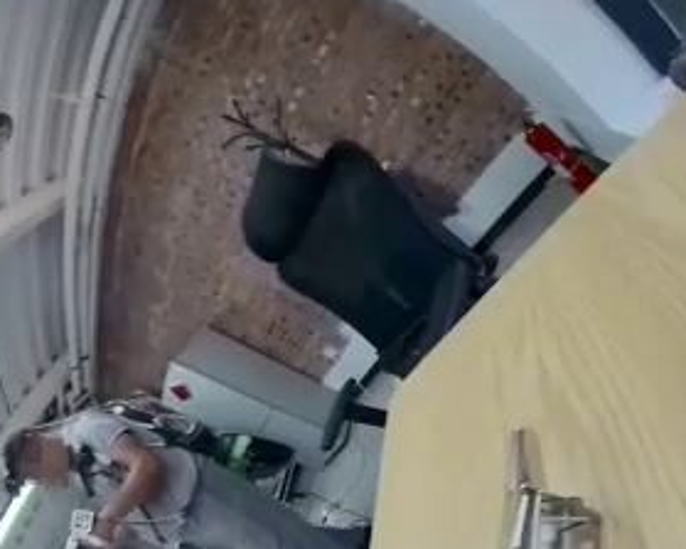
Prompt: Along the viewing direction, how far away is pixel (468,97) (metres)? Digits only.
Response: 2.19

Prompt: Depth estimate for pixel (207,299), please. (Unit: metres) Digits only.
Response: 3.12

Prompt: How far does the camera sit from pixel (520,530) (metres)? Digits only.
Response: 0.15

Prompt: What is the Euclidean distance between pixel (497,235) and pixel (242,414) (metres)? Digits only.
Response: 2.33

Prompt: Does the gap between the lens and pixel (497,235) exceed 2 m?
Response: Yes

